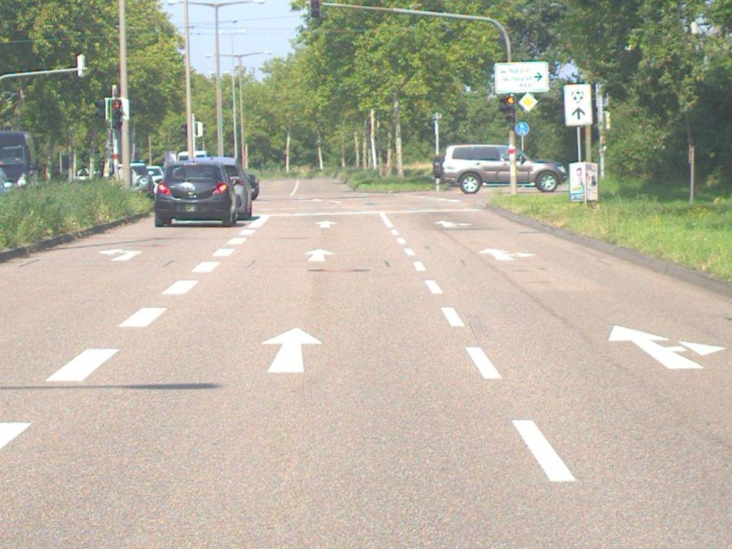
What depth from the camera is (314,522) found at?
11512mm

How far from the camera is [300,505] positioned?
39.8ft

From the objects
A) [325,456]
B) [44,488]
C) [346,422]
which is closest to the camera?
[44,488]

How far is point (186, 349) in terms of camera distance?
2160cm

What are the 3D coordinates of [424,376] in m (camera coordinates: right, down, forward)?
(0.41, 0.70, 19.17)

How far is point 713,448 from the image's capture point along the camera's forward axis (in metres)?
14.4

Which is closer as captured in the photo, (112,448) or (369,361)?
(112,448)

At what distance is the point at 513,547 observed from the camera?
10.7 metres

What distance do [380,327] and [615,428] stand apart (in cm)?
923

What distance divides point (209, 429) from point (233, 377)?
3.49 metres

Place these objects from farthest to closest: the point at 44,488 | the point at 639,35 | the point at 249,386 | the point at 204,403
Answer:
the point at 639,35, the point at 249,386, the point at 204,403, the point at 44,488

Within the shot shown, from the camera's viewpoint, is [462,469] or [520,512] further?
[462,469]

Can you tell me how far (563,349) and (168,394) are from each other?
481 centimetres

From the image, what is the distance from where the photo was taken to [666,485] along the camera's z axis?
12808 millimetres

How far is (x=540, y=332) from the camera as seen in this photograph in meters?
23.7

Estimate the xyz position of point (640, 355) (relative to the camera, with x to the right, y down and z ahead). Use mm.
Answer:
(2093, 612, 20873)

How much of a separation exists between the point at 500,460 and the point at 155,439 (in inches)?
84.7

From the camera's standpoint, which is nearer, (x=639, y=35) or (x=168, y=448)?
(x=168, y=448)

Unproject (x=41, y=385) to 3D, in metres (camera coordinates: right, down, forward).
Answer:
(-2.16, 0.74, 18.24)

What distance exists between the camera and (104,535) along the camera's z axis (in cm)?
1116

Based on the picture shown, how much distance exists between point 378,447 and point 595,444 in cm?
116

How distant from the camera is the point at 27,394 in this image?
57.7 ft

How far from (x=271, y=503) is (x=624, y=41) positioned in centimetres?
5357
